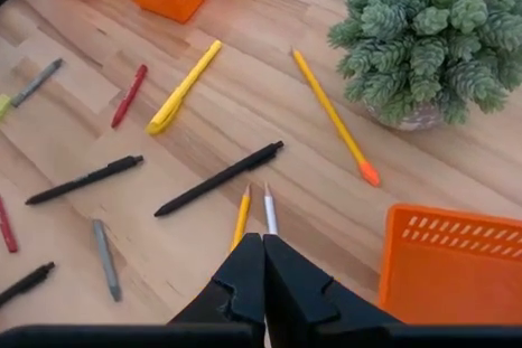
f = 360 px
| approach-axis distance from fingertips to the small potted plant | 15.8 cm |
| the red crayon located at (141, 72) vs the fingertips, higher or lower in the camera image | higher |
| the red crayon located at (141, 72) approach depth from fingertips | 36.2 cm |
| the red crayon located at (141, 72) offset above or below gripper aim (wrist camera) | 3.0 cm up |
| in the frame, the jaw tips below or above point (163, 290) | above |
